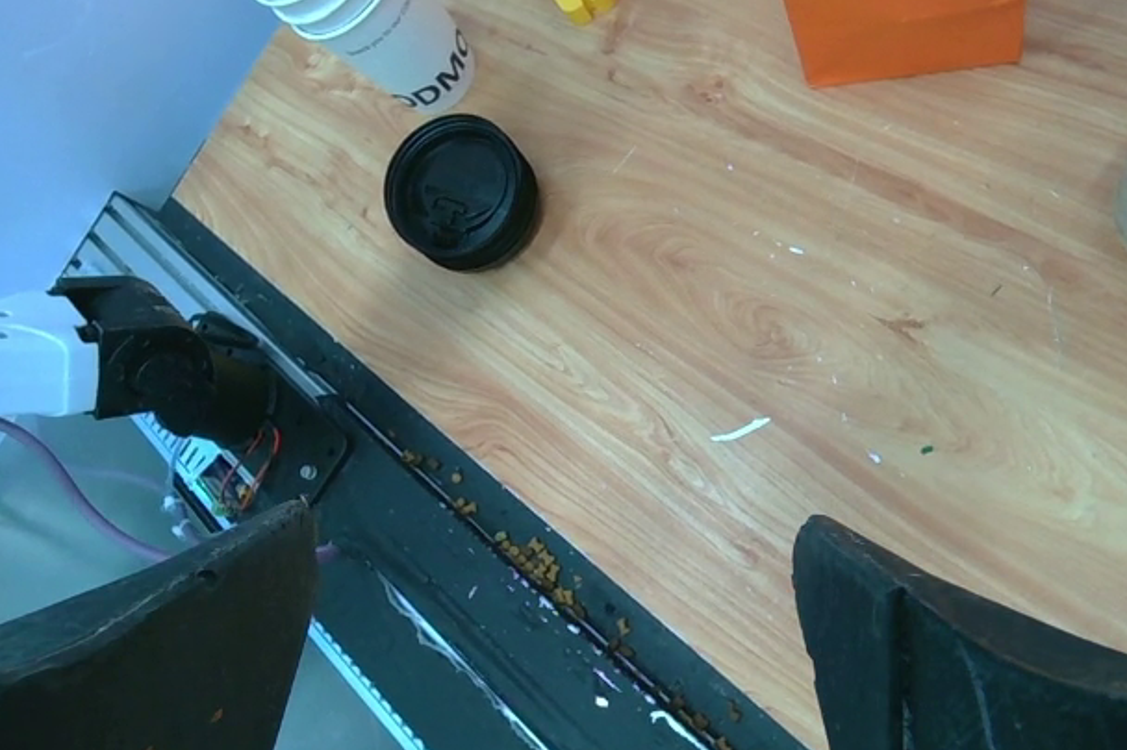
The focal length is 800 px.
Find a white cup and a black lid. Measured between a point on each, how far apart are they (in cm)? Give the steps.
White cup: pixel (382, 23), depth ≈ 49.0 cm
Black lid: pixel (458, 175), depth ≈ 50.9 cm
Gap in the image plane ≈ 10.0 cm
Depth gap = 50.9 - 49.0 = 1.9 cm
Distance = √(gap in the image plane² + depth gap²) = √(10.0² + 1.9²) = 10.2 cm
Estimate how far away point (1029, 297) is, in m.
0.391
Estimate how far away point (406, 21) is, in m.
0.501
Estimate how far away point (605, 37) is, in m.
0.536
